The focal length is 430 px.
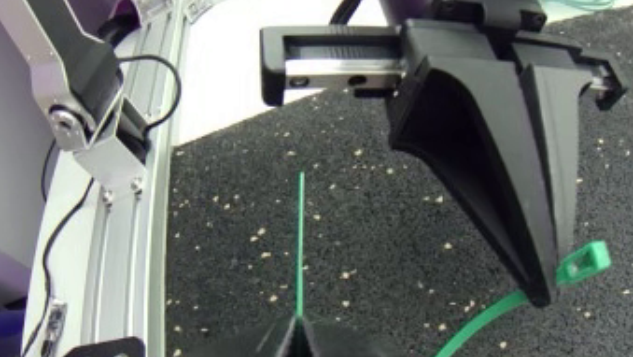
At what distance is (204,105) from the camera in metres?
0.50

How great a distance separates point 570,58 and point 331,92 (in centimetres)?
29.7

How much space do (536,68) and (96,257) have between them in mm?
387

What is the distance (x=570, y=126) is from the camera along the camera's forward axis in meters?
0.12

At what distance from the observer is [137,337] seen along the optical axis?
0.949ft

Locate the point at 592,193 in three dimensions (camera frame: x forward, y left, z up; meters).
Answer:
(0.272, -0.209, -0.007)

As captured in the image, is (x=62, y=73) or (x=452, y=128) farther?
(x=62, y=73)

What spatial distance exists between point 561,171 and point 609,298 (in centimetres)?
17.8

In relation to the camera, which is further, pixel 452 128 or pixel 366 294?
pixel 366 294

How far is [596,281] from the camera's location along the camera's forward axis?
0.775 feet

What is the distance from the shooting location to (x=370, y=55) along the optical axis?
14.4cm

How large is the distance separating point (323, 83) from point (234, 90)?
0.37 metres

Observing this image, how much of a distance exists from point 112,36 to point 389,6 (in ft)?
2.38

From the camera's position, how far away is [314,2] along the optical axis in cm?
56.8

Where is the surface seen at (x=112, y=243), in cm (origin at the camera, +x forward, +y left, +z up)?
(36.7, 19.3, -6.0)

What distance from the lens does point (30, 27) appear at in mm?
282

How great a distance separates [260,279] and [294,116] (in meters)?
0.17

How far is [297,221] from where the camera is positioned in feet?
1.13

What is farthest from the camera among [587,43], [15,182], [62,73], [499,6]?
[15,182]

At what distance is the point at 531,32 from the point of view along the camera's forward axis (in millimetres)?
142

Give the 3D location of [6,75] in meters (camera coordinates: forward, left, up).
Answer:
(1.319, 1.215, 0.434)

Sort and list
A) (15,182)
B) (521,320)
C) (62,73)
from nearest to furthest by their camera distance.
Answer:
1. (521,320)
2. (62,73)
3. (15,182)

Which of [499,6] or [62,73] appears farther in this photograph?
[62,73]
